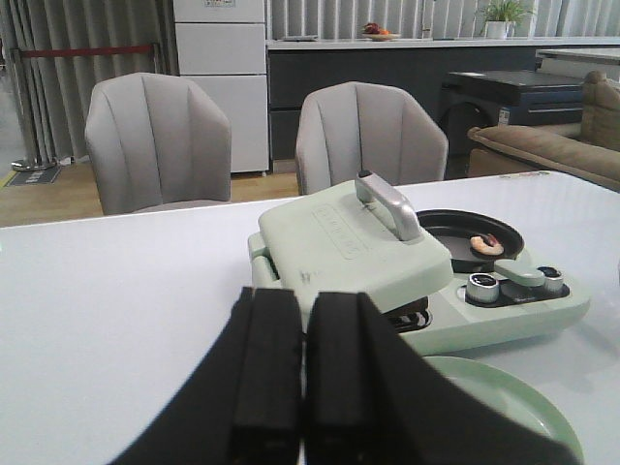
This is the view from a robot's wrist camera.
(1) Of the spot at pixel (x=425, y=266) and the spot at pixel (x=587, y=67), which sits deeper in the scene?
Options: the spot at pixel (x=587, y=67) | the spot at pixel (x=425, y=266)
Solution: the spot at pixel (x=587, y=67)
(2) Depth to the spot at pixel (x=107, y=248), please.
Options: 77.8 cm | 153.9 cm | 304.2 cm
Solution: 77.8 cm
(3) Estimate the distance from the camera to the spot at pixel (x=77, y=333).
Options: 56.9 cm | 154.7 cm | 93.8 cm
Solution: 56.9 cm
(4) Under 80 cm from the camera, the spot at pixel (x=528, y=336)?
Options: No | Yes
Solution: Yes
